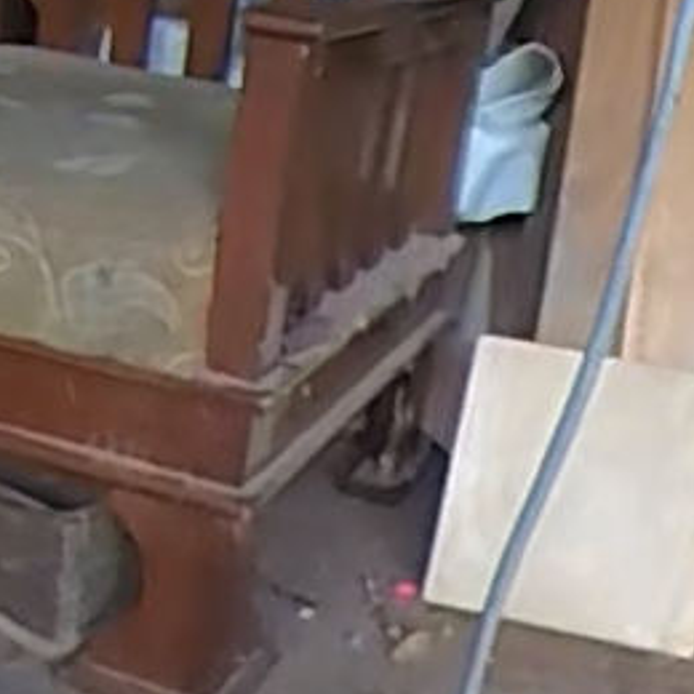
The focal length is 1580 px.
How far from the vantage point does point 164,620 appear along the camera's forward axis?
1354 millimetres

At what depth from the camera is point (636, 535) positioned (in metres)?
1.58

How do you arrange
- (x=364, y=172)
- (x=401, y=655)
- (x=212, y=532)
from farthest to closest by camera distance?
(x=364, y=172) → (x=401, y=655) → (x=212, y=532)

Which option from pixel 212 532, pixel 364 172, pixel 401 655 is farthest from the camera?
pixel 364 172

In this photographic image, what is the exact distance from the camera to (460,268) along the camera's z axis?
1828mm

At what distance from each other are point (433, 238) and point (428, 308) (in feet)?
0.25

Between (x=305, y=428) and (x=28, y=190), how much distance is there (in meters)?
0.31

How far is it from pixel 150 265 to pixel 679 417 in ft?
2.04

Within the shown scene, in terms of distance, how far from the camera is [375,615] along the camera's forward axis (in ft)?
5.11

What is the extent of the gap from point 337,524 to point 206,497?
0.51m

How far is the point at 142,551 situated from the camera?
1.32 metres

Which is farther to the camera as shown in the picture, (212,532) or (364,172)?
(364,172)

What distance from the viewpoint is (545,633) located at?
157.1cm

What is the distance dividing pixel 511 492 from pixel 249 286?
54.9 cm

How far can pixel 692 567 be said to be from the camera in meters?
1.57

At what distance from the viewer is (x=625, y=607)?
61.98 inches

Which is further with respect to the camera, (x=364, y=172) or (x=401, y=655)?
(x=364, y=172)

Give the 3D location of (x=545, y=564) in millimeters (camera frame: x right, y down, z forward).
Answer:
(195, 213, 1594)

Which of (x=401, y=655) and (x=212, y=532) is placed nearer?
(x=212, y=532)

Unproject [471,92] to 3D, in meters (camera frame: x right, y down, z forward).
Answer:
(0.139, -0.285, 1.758)

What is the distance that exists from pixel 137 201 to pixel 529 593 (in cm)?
61.8

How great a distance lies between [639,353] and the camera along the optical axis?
5.171 feet

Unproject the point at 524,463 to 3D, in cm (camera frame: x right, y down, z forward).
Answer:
(18.2, 11.9, 165.6)
